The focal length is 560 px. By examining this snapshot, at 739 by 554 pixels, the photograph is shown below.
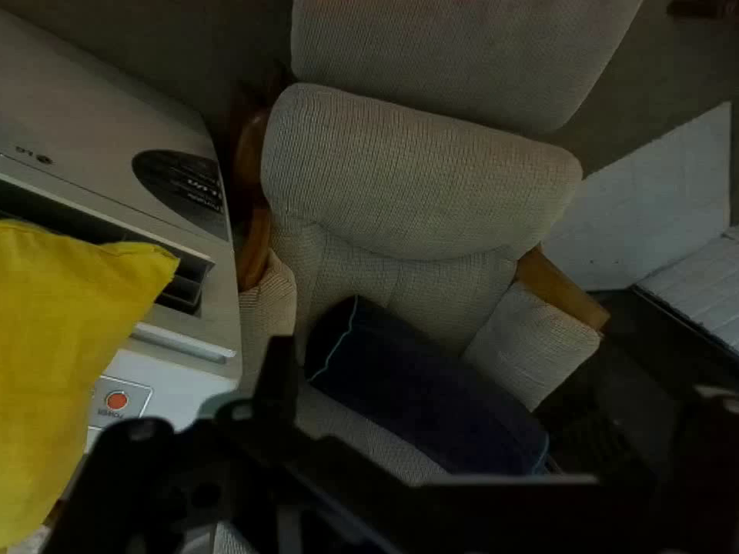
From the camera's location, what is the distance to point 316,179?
0.80 metres

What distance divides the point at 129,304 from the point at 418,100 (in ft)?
2.12

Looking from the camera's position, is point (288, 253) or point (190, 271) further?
point (288, 253)

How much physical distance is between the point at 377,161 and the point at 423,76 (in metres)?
0.17

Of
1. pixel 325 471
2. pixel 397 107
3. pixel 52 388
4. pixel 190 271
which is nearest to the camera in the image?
pixel 325 471

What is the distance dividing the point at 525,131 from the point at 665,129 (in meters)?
0.83

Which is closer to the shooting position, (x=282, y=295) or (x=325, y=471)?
(x=325, y=471)

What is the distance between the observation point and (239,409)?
11.3 cm

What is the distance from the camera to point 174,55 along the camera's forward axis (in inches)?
41.37

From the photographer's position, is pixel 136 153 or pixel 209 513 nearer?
pixel 209 513

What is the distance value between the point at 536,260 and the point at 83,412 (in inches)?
33.72

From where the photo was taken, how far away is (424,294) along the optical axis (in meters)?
1.00

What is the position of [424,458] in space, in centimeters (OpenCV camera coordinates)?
(9.6, 32.0, 100.0)

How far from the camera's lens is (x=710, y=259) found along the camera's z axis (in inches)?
70.59

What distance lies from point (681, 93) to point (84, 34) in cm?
145.2

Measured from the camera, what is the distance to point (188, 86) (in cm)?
108.8

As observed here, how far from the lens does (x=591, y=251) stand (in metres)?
1.74

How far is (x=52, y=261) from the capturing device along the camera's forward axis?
1.106 feet

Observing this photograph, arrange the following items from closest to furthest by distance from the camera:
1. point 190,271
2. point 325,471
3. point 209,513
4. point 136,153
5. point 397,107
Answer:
1. point 325,471
2. point 209,513
3. point 190,271
4. point 136,153
5. point 397,107

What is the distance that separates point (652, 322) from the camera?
1.67 m

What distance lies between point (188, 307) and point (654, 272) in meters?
1.72

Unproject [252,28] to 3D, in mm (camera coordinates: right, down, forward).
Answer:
(-224, -476, 1074)

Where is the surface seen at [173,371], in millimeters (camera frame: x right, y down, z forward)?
(-171, 82, 484)
